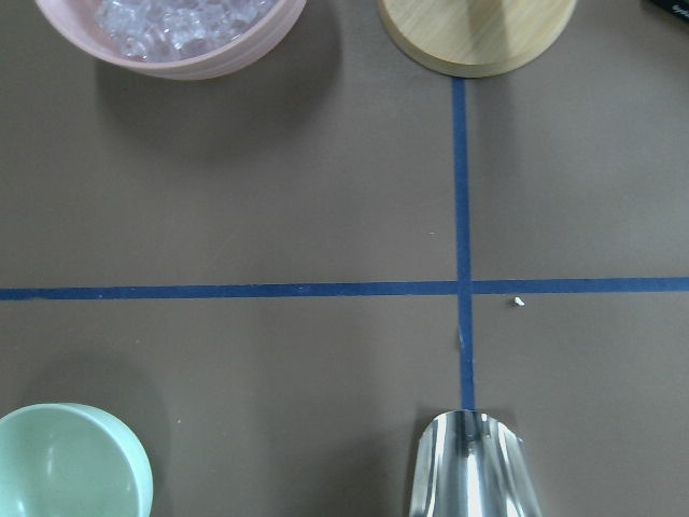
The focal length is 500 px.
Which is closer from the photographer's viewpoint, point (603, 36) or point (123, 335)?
point (603, 36)

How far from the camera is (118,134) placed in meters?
0.405

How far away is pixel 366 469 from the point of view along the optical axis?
0.373 meters

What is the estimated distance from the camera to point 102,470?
1.286 feet

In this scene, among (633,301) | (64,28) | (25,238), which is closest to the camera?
(64,28)

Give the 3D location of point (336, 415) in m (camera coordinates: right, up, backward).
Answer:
(-0.007, -0.120, -0.377)

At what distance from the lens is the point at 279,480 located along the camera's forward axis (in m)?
0.380

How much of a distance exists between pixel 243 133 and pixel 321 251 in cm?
11.2

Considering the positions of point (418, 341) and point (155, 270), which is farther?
point (155, 270)

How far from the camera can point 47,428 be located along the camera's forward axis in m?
0.387

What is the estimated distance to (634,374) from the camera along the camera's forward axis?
35.3cm

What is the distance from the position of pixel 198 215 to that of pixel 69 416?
0.603 feet

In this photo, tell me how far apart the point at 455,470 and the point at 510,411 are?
58mm

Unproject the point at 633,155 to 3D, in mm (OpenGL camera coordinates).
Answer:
(207, 73, -358)

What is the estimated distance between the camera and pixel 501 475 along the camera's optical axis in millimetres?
343

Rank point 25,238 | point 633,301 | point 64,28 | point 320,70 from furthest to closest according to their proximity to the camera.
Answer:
point 25,238, point 320,70, point 633,301, point 64,28

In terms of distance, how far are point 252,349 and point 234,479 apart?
101 millimetres

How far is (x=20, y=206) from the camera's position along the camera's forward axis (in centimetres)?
41.3

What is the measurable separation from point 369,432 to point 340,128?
23.2 centimetres

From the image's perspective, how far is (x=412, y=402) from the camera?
370mm

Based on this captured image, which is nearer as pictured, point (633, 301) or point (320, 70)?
point (633, 301)

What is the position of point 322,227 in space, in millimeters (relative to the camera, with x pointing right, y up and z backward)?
(-18, 22, -383)

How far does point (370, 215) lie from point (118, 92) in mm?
231
